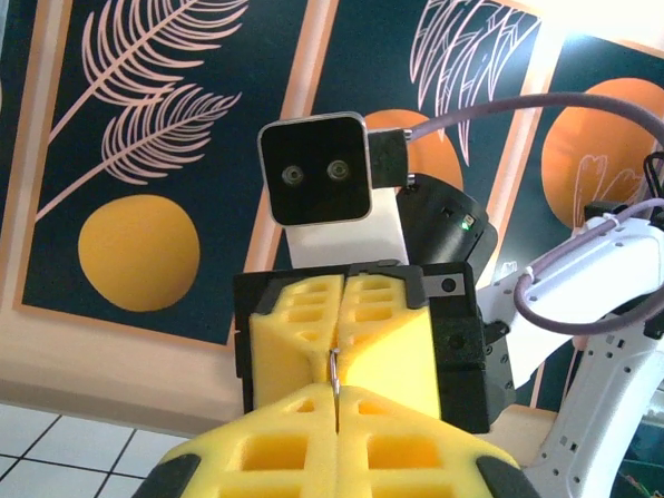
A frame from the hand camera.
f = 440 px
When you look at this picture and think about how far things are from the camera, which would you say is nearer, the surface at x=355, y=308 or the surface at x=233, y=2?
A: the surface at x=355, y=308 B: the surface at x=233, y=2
A
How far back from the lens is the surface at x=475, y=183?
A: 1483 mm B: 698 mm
B
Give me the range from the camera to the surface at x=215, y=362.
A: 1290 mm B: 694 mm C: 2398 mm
B
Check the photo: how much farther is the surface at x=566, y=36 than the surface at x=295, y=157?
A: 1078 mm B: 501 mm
B
